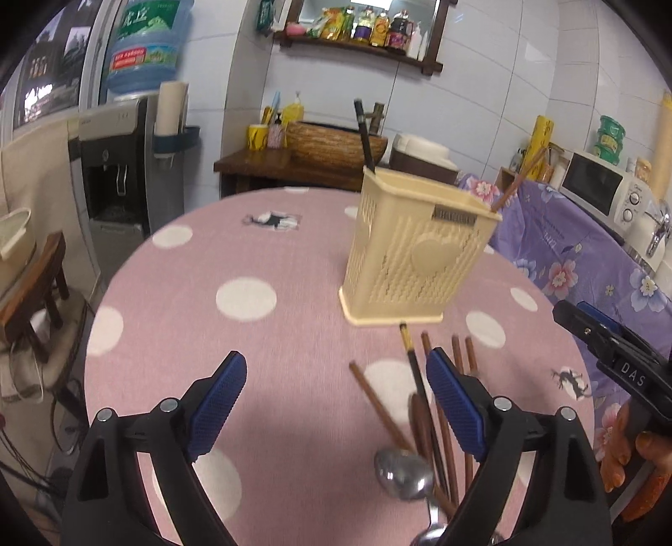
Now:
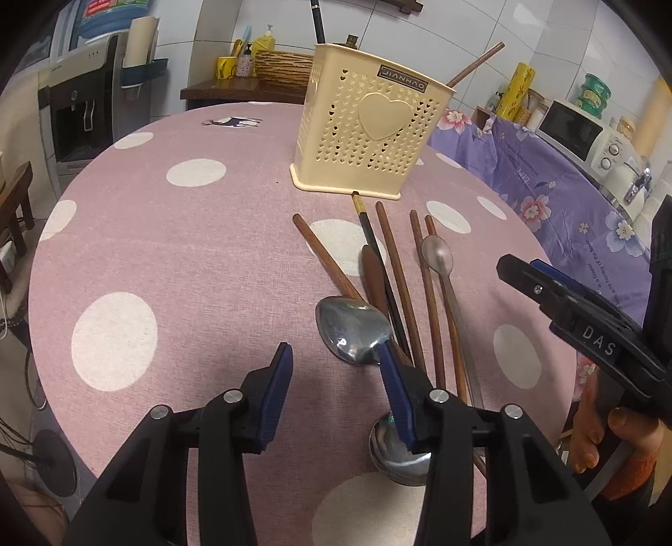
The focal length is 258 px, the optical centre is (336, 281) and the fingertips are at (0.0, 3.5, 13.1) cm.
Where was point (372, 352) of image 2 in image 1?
[418, 494]
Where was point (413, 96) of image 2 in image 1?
[462, 232]
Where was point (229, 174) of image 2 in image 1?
[281, 304]
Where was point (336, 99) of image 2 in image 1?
[390, 245]
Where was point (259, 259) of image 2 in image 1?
[322, 414]
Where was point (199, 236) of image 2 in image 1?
[263, 388]
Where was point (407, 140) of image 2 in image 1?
[453, 271]
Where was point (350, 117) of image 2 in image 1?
[403, 260]
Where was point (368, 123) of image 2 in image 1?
[419, 264]
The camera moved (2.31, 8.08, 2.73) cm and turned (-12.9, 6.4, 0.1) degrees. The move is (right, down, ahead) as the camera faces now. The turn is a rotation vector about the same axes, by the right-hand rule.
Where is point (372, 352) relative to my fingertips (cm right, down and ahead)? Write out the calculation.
Same point in image 1: (418, 494)
Lens distortion: too large to triangulate
Depth by eye ≈ 14.7 cm
Right of the camera = (x − centre x) × depth / focal length = (372 − 336) × 14.7 / 258 = 2.1 cm
Down from the camera = (y − centre y) × depth / focal length = (352 − 281) × 14.7 / 258 = 4.0 cm
Offset = (right, down, depth) − fingertips = (2.1, 4.0, 14.7) − (0.0, 3.5, 13.1) = (2.1, 0.5, 1.6) cm
Between the fingers? maybe
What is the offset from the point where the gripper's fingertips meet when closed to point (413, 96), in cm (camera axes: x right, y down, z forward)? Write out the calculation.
Same point in image 1: (462, 232)
Lens distortion: too large to triangulate
Depth by eye ≈ 19.4 cm
Right of the camera ≈ 7.4 cm
Down from the camera ≈ -17.9 cm
Offset = (right, down, depth) − fingertips = (7.4, -17.9, 19.4) − (0.0, 3.5, 13.1) = (7.4, -21.4, 6.3) cm
Between the fingers? no
